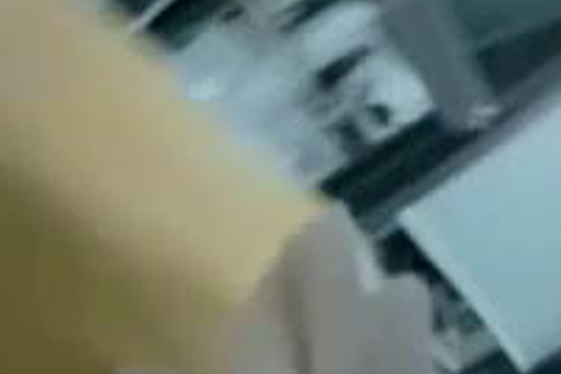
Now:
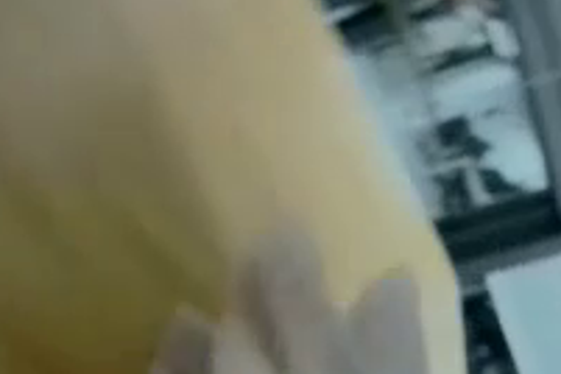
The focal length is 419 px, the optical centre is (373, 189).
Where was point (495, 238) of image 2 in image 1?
[398, 173]
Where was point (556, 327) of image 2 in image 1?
[481, 240]
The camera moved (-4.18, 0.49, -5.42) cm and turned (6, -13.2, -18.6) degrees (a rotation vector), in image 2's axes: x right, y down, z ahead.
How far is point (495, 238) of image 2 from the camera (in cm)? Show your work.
Match in image 1: (398, 173)
Lens distortion: small
Without the rotation = (398, 173) rotated by (-6, 13.2, 18.6) degrees = (493, 242)
Shift in y = 242 − 238 = 4 px, too small to triangulate
Depth by eye ≈ 122.1 cm
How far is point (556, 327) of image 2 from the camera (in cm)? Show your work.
Match in image 1: (481, 240)
Lens distortion: too large to triangulate
Depth by eye ≈ 137.3 cm
